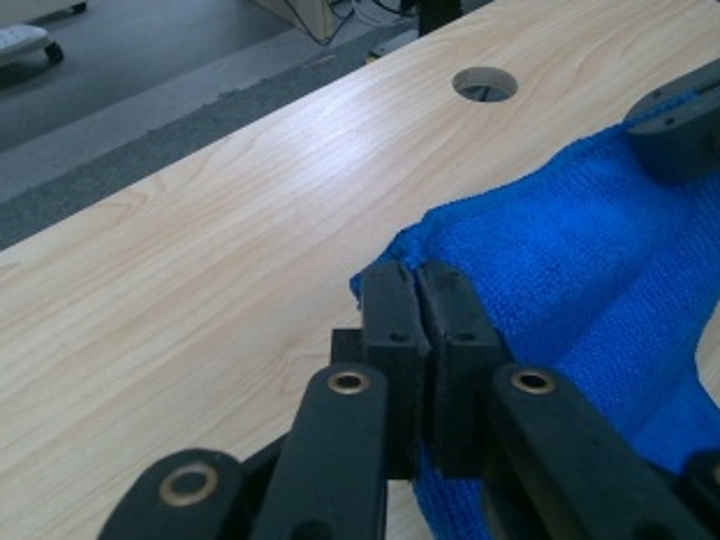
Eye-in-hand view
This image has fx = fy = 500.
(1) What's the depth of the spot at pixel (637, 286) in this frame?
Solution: 0.137 m
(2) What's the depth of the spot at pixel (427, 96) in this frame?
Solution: 0.377 m
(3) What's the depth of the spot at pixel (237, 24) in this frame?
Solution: 1.687 m
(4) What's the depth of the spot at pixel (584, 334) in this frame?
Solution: 0.134 m
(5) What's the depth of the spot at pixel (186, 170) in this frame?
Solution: 0.336 m
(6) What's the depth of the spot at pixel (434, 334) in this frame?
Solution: 0.083 m
